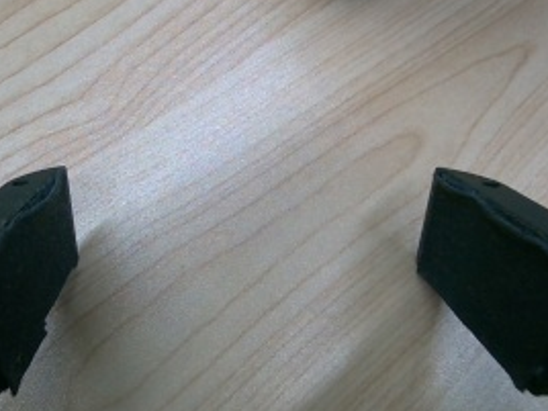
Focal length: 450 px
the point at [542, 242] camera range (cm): 7
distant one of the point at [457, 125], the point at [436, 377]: point at [457, 125]
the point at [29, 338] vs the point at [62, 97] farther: point at [62, 97]
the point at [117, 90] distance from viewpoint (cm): 12
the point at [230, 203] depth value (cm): 11
